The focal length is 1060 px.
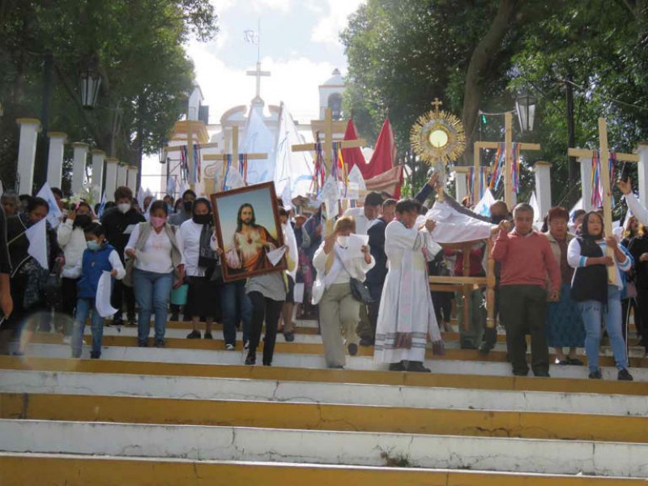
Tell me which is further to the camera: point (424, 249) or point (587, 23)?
point (587, 23)

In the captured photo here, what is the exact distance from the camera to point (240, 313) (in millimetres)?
12562

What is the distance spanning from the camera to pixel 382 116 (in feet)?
118

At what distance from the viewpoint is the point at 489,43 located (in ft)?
88.1

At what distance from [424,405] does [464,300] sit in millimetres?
3015

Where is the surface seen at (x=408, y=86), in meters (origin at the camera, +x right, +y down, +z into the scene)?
(2.75, -5.09, 34.25)

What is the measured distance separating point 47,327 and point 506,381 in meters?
5.77

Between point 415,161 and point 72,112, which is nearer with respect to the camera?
point 72,112

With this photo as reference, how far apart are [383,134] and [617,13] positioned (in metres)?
5.23

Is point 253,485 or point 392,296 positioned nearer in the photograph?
point 253,485

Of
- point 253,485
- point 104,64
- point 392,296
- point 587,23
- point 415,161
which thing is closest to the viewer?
point 253,485

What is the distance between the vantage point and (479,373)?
36.4ft

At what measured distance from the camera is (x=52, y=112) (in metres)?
32.9

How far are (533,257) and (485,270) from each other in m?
1.69

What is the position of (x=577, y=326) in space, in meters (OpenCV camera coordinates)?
(2.81, 0.93, 11.66)

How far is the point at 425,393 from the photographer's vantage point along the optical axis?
30.7 ft

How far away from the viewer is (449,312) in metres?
14.4

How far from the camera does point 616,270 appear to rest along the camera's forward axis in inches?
431

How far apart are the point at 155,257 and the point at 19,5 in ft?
50.2

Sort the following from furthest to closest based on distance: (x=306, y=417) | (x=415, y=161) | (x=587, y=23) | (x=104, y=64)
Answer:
(x=415, y=161), (x=104, y=64), (x=587, y=23), (x=306, y=417)

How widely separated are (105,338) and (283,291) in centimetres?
237

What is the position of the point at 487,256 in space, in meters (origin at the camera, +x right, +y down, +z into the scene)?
(1.92, 0.16, 12.38)

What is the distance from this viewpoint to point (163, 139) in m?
39.4
